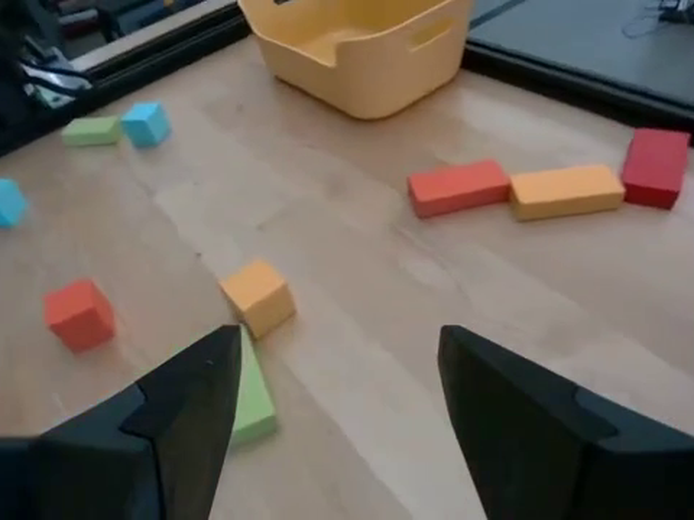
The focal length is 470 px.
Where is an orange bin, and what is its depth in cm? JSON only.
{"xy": [369, 52], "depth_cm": 34.5}
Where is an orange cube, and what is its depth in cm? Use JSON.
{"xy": [77, 305], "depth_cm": 28.4}
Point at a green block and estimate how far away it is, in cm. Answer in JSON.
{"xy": [88, 130], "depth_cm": 46.8}
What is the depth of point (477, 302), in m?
0.264
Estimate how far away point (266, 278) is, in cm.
27.0
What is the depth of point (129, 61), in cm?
56.5
